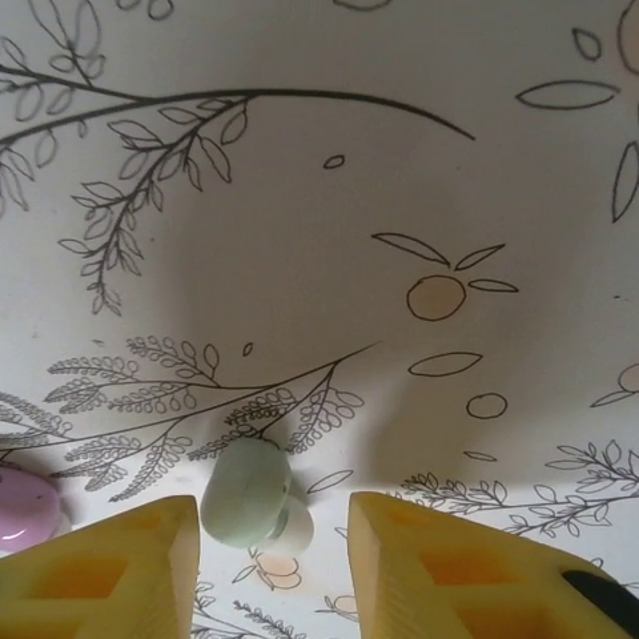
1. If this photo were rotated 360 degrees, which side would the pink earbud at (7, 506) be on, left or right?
left
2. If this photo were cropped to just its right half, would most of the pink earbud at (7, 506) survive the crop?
no
